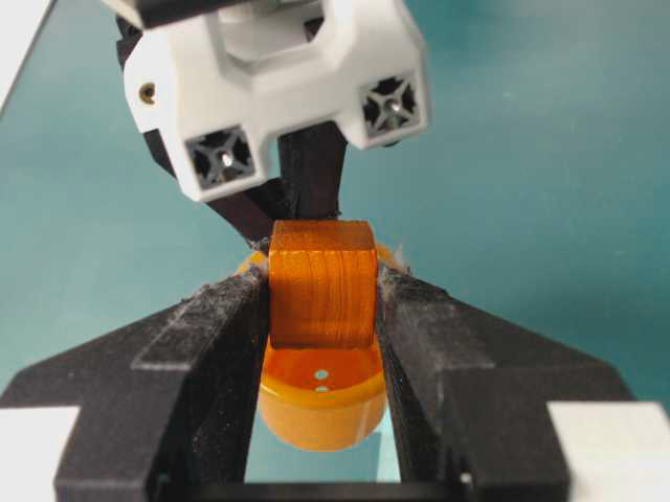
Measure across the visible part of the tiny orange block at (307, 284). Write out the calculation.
Physical size ~ 2.2 cm
Edges: (270, 284), (375, 284)
Apparent size = 375 - 270 = 105 px
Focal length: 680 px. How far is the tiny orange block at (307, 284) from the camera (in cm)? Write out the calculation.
Depth = focal length * physical size / apparent size = 680 * 2.2 / 105 = 14.2 cm
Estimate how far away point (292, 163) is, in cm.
16.6
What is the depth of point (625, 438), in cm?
7.8
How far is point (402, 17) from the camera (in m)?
0.098
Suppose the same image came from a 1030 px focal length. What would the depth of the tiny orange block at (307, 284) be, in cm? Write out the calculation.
Depth = focal length * physical size / apparent size = 1030 * 2.2 / 105 = 21.6 cm
